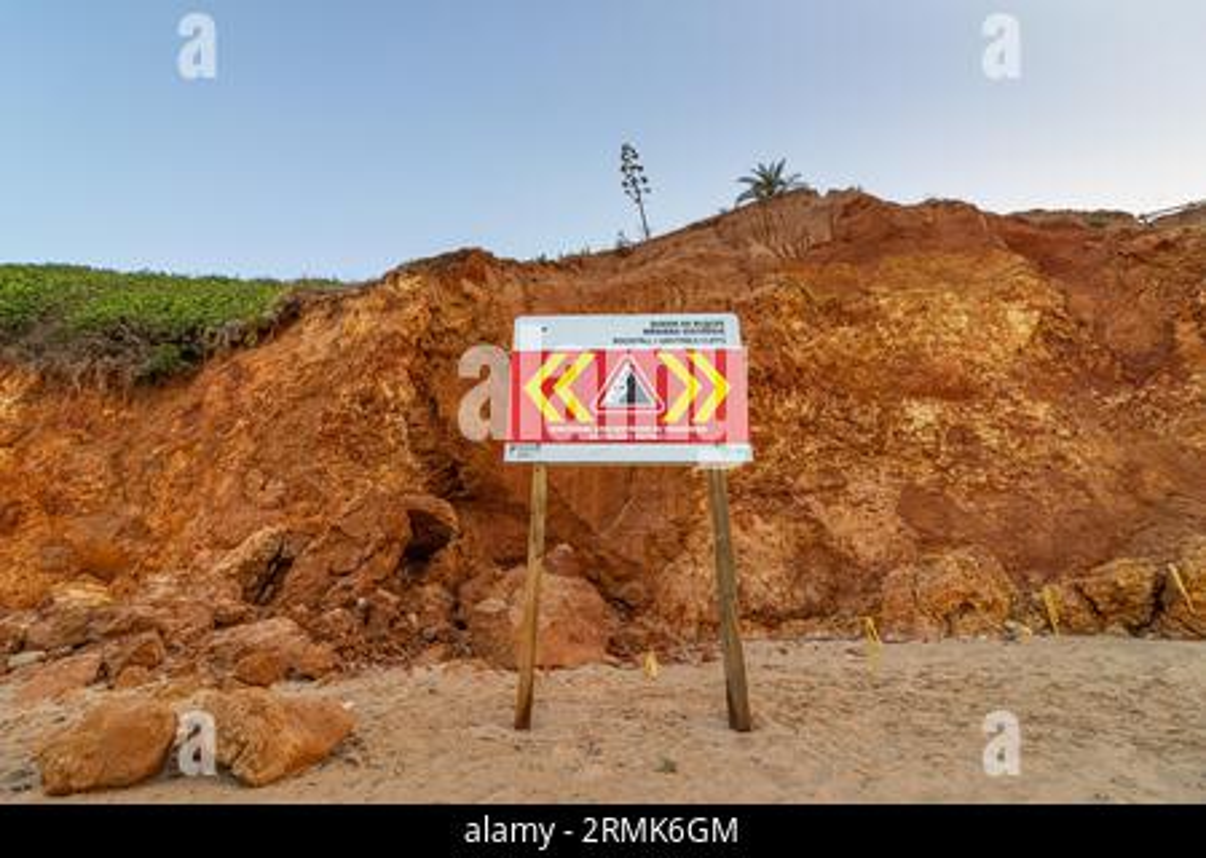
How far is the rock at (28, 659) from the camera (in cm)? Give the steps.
Edge pixels: (6, 665), (45, 652)
Real size ≈ 43.8 cm
Apparent size = √((45 − 6)² + (665 − 652)²) = 41 px
Focal length ≈ 800 px
Distance = focal length × real size / apparent size = 800 × 43.8 / 41 = 854.6 cm
